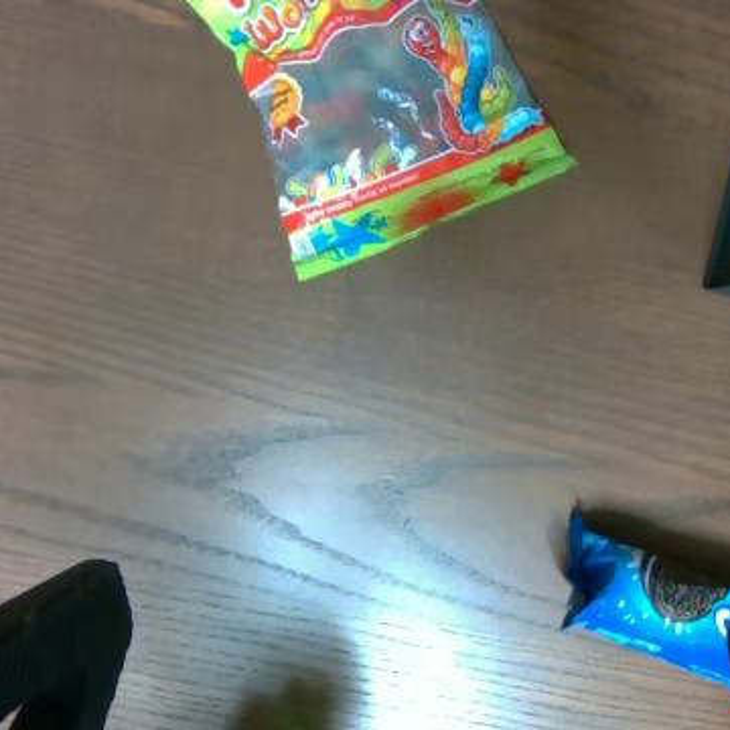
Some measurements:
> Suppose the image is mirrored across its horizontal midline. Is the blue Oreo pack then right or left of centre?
right
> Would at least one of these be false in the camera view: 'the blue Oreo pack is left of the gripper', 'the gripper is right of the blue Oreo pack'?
yes
